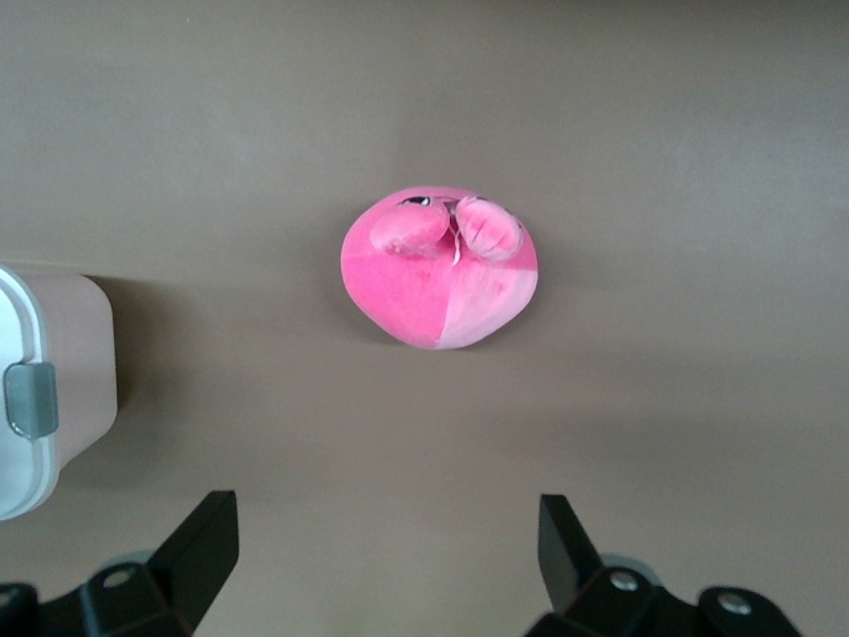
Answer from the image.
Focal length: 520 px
end effector line-up move for the toy @ (438, 262)	Right 2.1 cm and up 7.7 cm.
the toy @ (438, 262) ahead of fingertips along the gripper's pointing direction	25.3 cm.
the lid @ (28, 388) offset from gripper (L/R)	Left 32.9 cm.
fingertips to the lid @ (28, 388) along approach axis	27.3 cm.
